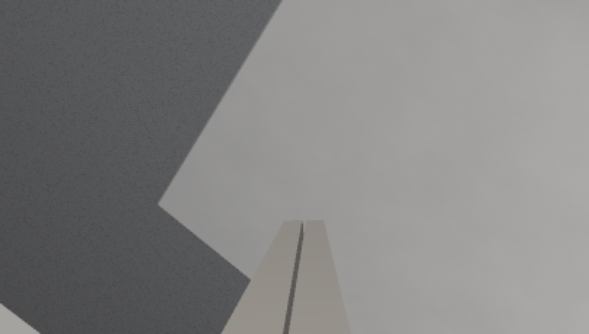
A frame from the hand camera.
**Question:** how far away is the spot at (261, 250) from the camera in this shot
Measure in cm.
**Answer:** 70.7 cm

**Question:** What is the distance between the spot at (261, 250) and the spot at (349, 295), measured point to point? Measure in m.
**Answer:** 0.124 m

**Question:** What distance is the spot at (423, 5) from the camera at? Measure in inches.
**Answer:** 16.2 in

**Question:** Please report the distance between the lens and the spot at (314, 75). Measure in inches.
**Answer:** 19.7 in

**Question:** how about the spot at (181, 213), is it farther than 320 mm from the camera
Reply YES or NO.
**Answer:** YES

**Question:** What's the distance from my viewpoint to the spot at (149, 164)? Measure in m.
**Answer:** 2.249 m

